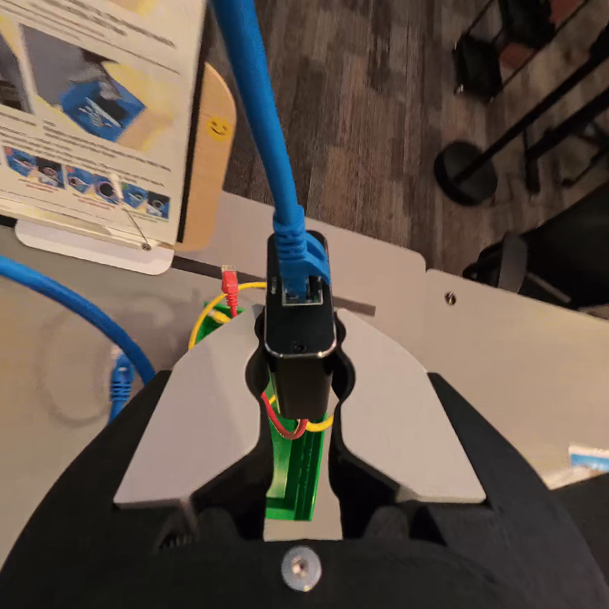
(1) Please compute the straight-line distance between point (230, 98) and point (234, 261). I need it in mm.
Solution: approx. 326 mm
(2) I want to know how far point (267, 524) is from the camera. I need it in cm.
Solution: approx. 52.5 cm
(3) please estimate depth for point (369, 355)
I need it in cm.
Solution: approx. 10.0 cm
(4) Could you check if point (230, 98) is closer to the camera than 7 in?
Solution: nope
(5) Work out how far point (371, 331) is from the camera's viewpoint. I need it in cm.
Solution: approx. 11.1 cm
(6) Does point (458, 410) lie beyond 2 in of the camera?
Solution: yep
